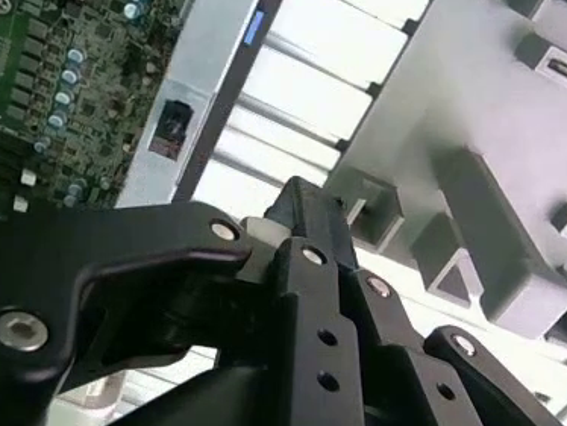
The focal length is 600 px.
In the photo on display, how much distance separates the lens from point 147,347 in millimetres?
108

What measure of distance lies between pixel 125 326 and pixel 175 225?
0.067 feet

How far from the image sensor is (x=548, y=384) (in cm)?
47.4

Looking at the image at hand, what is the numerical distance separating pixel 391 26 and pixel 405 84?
0.108ft

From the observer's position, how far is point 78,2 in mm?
304

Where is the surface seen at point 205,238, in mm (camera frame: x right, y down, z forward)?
(-14, 5, 111)

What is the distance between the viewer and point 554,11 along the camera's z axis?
0.330m

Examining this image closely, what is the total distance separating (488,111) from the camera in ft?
1.177

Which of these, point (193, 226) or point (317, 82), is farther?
point (317, 82)

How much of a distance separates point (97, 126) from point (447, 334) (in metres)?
0.282

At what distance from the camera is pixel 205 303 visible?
0.364 ft

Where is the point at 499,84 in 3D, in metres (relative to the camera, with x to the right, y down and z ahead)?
(0.124, -0.073, 0.351)

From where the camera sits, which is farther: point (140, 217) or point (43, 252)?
point (140, 217)

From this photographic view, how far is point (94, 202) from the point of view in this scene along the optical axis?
1.240 feet

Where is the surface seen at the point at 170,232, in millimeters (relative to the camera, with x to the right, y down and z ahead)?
(-20, 4, 107)

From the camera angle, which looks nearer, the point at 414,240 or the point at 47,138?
the point at 47,138

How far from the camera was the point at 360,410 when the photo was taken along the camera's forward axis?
82mm

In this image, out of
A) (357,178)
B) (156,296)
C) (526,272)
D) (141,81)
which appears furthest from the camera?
(357,178)

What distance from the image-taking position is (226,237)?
0.383ft

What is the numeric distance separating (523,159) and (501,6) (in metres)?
0.093

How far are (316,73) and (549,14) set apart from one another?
0.129 meters

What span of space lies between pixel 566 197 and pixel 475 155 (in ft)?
0.236

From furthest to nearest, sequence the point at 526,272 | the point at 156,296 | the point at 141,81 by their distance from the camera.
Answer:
the point at 141,81 > the point at 526,272 > the point at 156,296
